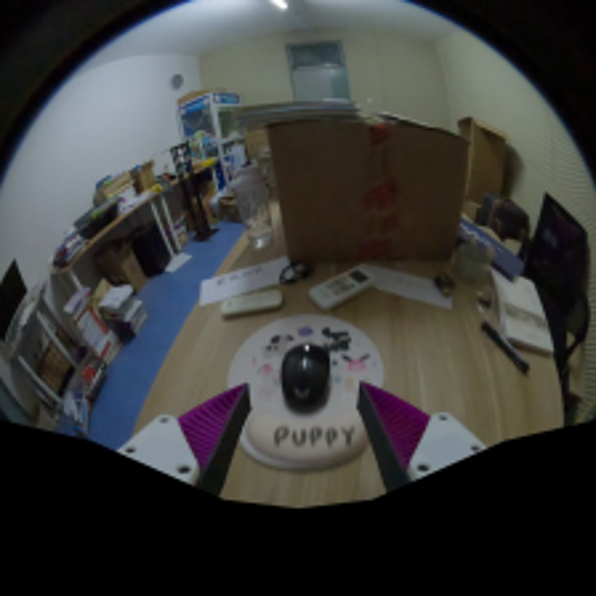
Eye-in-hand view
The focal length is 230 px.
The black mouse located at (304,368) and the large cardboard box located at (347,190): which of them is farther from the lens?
the large cardboard box
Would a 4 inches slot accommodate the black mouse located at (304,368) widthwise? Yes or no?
yes
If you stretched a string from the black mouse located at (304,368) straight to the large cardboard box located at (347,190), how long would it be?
about 0.330 meters
